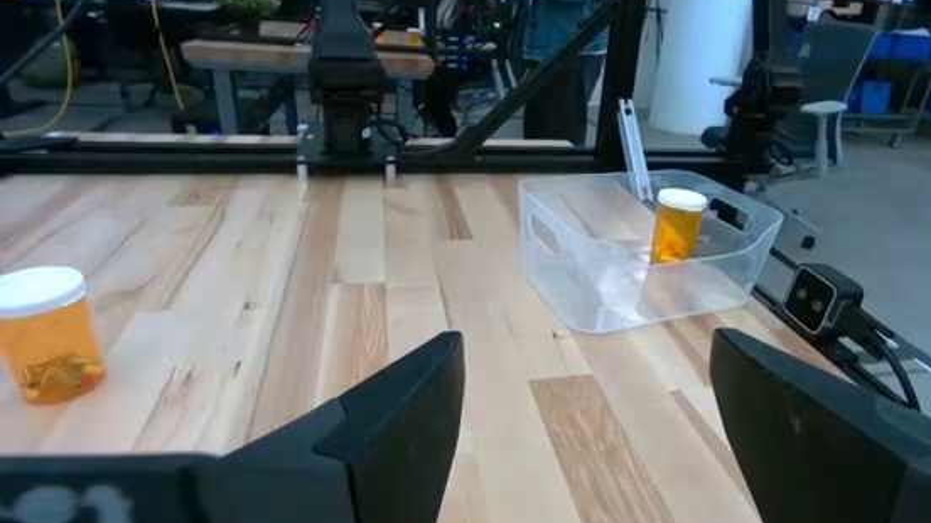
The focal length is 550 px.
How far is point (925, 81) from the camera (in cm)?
421.9
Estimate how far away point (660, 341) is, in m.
0.42
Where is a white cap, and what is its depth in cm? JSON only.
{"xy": [39, 289], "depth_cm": 29.4}
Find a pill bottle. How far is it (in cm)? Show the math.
Location: (51, 353)
Endpoints: (32, 269), (60, 401)
Size in pixels = √((60 - 32)² + (401 - 269)²) = 135 px
Physical size ≈ 7.6 cm
Depth = focal length × physical size / size in pixels = 550 × 7.6 / 135 = 31.0 cm
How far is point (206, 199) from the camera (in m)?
0.59
